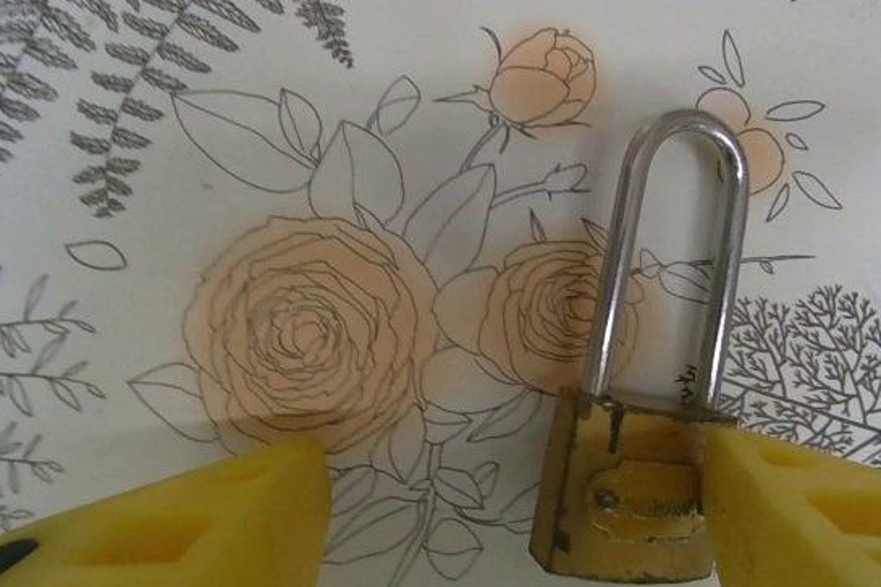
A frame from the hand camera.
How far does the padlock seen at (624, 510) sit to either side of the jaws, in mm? 16 mm right
